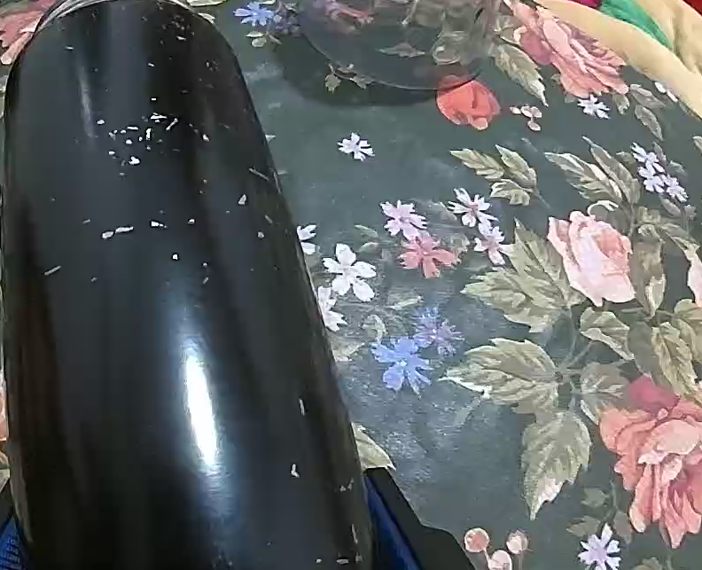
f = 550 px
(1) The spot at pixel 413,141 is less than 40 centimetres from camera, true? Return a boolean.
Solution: True
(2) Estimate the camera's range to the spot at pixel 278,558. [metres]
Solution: 0.06 metres
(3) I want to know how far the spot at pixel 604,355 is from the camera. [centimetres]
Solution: 15 centimetres
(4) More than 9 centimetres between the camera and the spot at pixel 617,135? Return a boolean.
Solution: True
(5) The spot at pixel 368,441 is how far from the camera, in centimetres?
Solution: 13 centimetres
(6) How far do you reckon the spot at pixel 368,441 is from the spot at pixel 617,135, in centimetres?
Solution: 16 centimetres
